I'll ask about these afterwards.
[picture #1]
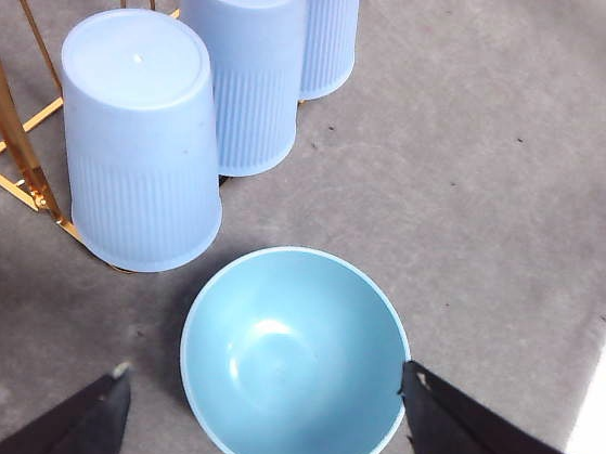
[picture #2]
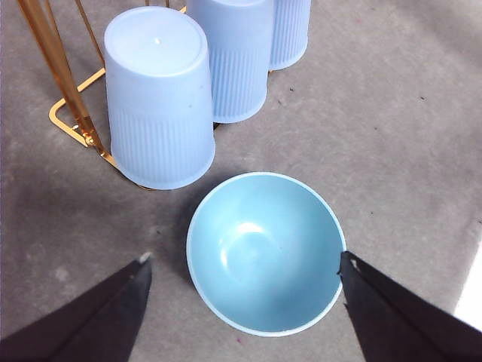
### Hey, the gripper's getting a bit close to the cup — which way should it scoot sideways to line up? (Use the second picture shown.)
Left

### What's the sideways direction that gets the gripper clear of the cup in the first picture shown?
Right

